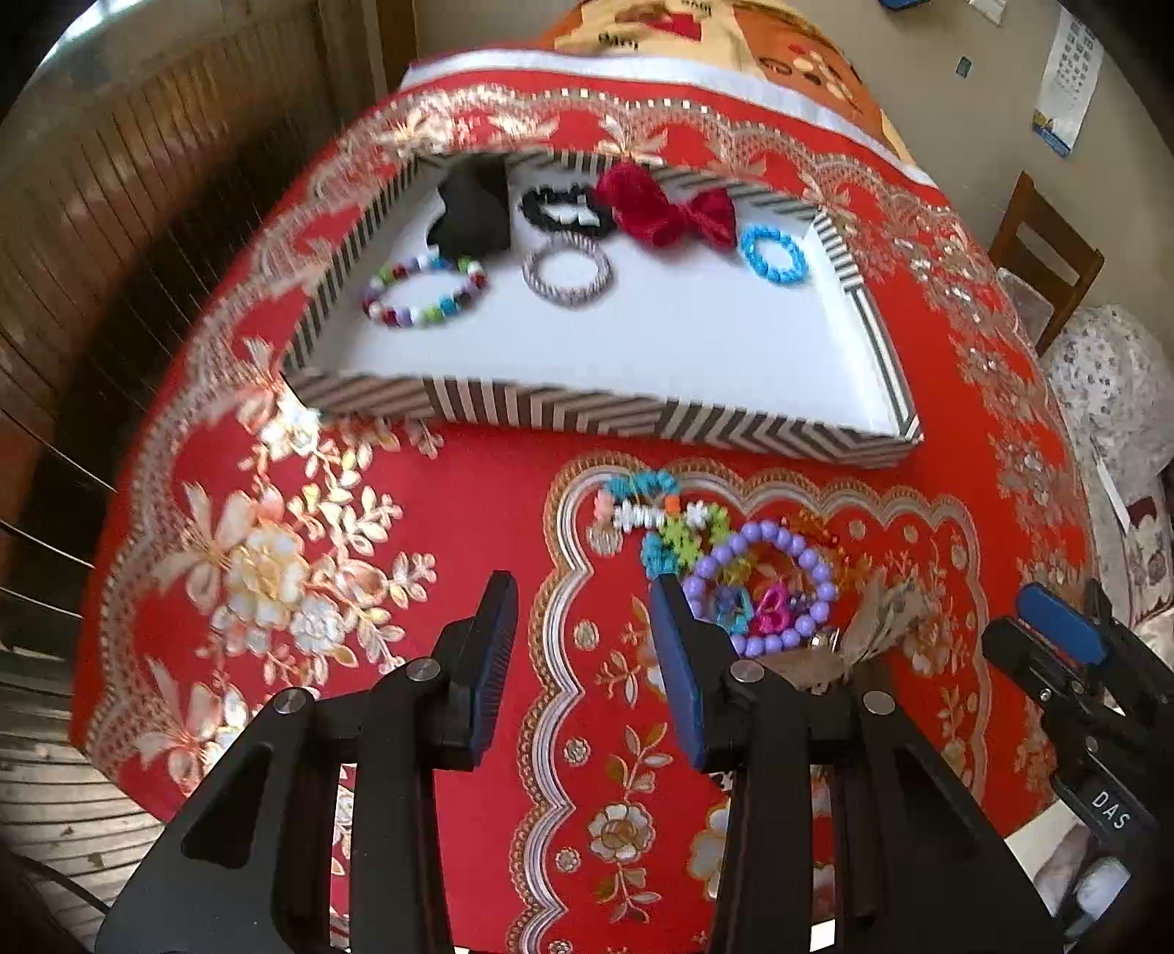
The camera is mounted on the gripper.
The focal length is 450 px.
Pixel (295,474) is 0.0 cm above the tabletop.
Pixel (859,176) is 2.4 cm above the tabletop.
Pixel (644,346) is 0.0 cm above the tabletop.
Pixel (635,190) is 3.0 cm above the tabletop.
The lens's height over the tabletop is 19.1 cm.
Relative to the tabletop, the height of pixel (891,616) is 2.4 cm.
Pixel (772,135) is 3.1 cm above the tabletop.
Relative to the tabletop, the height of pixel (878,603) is 2.2 cm.
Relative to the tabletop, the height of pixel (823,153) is 2.9 cm.
